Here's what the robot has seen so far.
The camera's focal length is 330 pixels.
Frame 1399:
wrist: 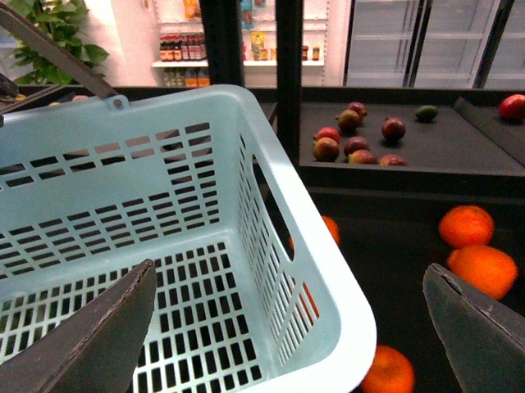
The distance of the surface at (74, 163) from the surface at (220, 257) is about 19 centimeters.
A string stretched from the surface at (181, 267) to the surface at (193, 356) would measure 11 centimeters.
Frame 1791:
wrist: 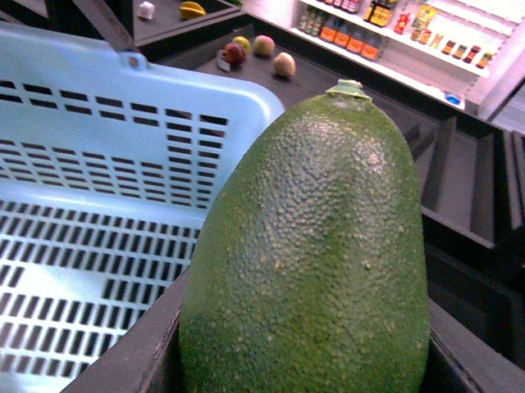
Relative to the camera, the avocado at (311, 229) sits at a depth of 6 centimeters.
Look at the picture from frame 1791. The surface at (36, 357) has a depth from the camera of 30 centimeters.
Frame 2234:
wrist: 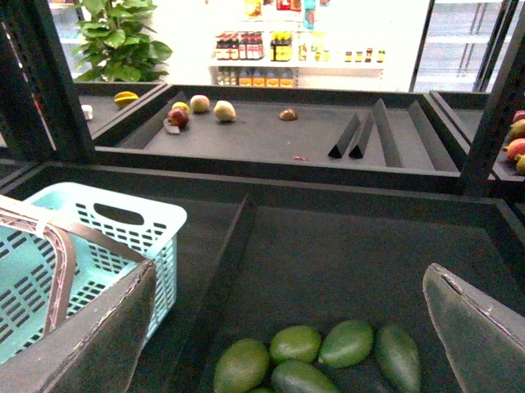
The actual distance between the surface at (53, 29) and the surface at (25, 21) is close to 6 centimeters.
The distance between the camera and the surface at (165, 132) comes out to 125 centimeters.
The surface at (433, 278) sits 10 centimeters from the camera.
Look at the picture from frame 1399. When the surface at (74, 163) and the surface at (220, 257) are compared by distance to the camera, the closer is the surface at (74, 163).
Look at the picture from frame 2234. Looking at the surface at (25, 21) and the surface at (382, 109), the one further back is the surface at (382, 109).
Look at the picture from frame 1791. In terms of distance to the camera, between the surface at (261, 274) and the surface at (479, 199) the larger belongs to the surface at (479, 199).
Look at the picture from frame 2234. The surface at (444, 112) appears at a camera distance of 118 centimeters.
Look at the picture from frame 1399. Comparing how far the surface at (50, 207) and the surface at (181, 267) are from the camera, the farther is the surface at (181, 267).
